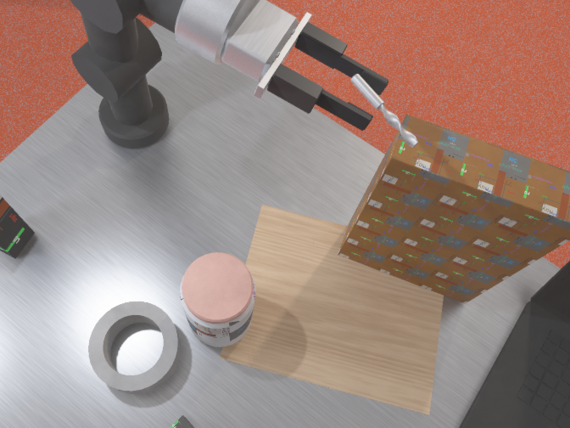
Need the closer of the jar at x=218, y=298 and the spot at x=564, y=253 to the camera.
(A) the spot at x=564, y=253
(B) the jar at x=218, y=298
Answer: (B)
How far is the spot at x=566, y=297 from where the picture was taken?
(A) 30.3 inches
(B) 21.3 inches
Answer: (A)
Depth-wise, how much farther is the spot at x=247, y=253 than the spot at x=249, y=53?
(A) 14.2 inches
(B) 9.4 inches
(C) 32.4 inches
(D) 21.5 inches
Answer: (A)
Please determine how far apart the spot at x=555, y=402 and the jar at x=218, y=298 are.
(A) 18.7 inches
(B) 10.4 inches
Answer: (A)
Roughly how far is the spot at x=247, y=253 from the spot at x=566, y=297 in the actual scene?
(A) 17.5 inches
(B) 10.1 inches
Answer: (A)
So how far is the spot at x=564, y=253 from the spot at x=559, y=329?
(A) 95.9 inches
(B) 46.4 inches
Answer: (B)
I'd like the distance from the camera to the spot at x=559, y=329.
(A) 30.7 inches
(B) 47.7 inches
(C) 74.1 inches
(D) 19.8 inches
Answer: (A)
